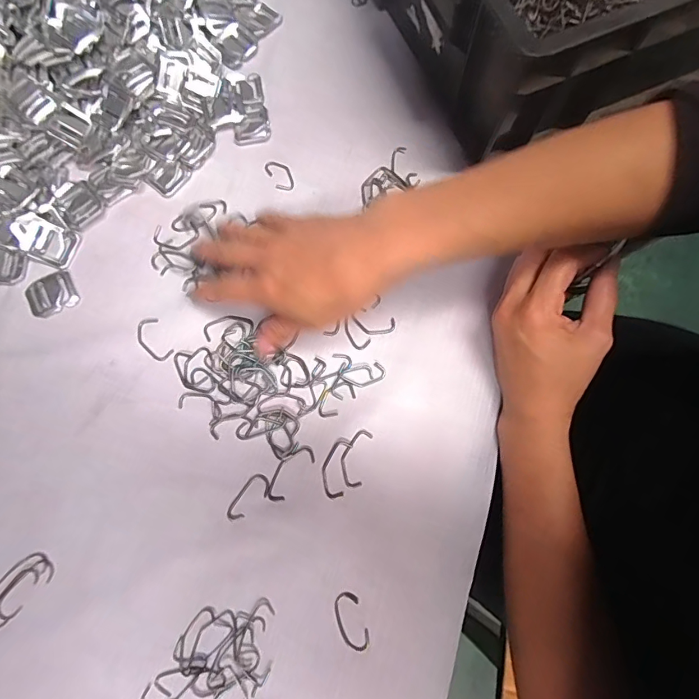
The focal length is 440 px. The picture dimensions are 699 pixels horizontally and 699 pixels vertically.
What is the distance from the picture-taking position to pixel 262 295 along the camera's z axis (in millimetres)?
278

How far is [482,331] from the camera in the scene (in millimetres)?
334

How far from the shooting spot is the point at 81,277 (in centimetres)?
34.0

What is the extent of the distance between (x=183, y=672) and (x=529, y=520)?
0.782 feet

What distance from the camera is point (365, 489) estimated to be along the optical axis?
0.306m

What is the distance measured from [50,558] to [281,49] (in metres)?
0.449

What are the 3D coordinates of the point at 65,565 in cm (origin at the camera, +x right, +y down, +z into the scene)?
(-19.0, 14.4, 29.6)

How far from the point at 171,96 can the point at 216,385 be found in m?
0.249

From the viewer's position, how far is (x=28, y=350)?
325 mm

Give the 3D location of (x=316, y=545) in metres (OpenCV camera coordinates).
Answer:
(-0.022, 0.132, 0.297)

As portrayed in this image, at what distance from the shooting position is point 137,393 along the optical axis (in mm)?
321

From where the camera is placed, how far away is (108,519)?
0.304 m

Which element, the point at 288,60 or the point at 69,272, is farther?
the point at 288,60

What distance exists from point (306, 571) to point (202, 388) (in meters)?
0.146

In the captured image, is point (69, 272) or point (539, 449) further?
point (69, 272)

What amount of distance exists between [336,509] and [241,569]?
0.243 feet

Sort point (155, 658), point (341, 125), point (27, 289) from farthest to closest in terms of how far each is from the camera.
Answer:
point (341, 125) → point (27, 289) → point (155, 658)

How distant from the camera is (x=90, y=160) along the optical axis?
1.178 feet

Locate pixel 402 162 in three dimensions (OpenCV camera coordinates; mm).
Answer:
(45, -158, 373)

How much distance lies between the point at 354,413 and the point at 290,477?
0.062m

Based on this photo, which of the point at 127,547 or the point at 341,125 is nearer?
the point at 127,547

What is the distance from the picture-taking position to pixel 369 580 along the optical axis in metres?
0.294

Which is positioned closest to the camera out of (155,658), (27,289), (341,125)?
(155,658)
